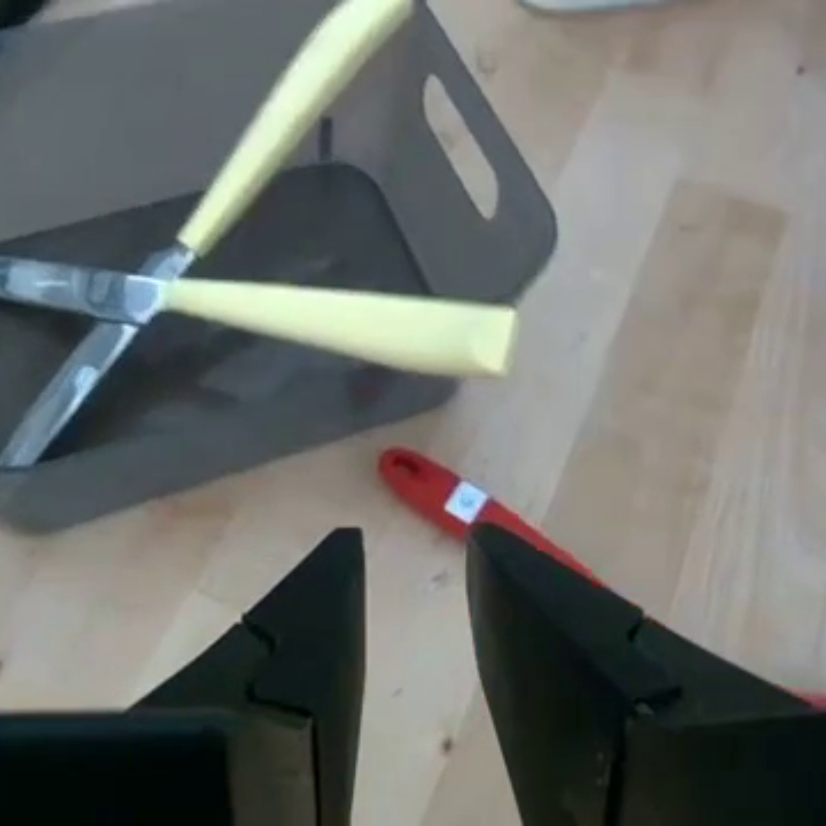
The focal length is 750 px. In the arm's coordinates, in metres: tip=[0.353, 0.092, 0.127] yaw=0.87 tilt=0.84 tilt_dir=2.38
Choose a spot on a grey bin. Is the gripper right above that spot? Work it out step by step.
Grey bin: at (30, 141)
Going straight down, the gripper lands at: (345, 686)
Error right in the picture: about -0.116 m
Error up in the picture: about 0.176 m
Picture right, in the arm's axes = (cos(yaw), sin(yaw)) = (cos(0.87), sin(0.87)) = (0.645, 0.764)
Picture up, in the arm's axes = (-sin(yaw), cos(yaw)) = (-0.764, 0.645)
Move = error right * picture right + error up * picture up = -0.116 * (0.645, 0.764) + 0.176 * (-0.764, 0.645) = (-0.209, 0.025) m
Goal = tip + move = (0.353, 0.092) + (-0.209, 0.025) = (0.144, 0.117) m
Distance to move = sqrt((-0.209)^2 + 0.025^2) = 0.210 m
Lined up (within 0.02 m)? 0.210 >= 0.02, so no
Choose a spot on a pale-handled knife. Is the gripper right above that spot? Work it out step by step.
Pale-handled knife: at (313, 69)
Going straight down, the gripper lands at: (345, 686)
Error right in the picture: about -0.017 m
Error up in the picture: about 0.172 m
Picture right, in the arm's axes = (cos(yaw), sin(yaw)) = (cos(0.87), sin(0.87)) = (0.645, 0.764)
Picture up, in the arm's axes = (-sin(yaw), cos(yaw)) = (-0.764, 0.645)
Move = error right * picture right + error up * picture up = -0.017 * (0.645, 0.764) + 0.172 * (-0.764, 0.645) = (-0.142, 0.098) m
Goal = tip + move = (0.353, 0.092) + (-0.142, 0.098) = (0.211, 0.190) m
Distance to move = sqrt((-0.142)^2 + 0.098^2) = 0.173 m
Lined up (within 0.02 m)? 0.173 >= 0.02, so no
